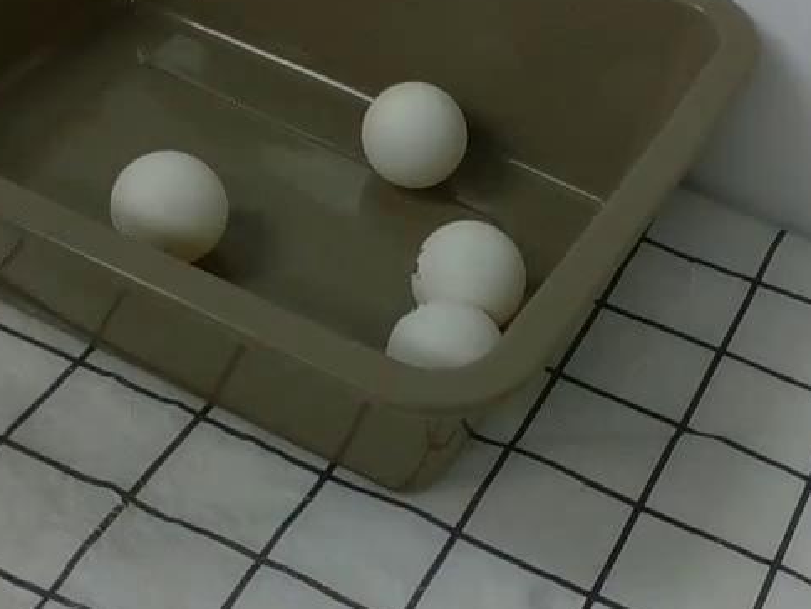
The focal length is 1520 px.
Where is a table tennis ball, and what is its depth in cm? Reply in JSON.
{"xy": [414, 138], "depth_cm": 56.7}
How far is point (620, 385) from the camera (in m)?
0.535
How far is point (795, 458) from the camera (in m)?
0.523
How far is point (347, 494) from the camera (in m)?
0.490
